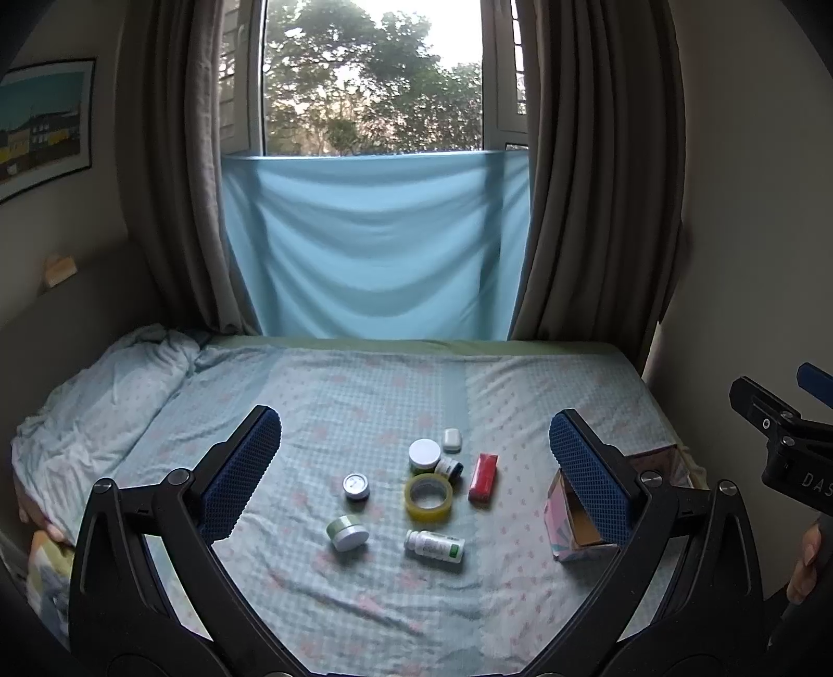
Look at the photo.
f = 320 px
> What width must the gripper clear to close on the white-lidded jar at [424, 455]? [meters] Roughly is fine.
0.07 meters
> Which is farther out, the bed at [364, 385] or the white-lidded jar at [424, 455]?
The bed
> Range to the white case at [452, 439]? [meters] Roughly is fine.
0.71 meters
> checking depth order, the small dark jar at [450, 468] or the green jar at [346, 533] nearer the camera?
The green jar
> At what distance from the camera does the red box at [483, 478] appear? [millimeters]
590 millimeters
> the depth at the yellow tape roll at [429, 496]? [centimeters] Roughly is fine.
60 centimeters
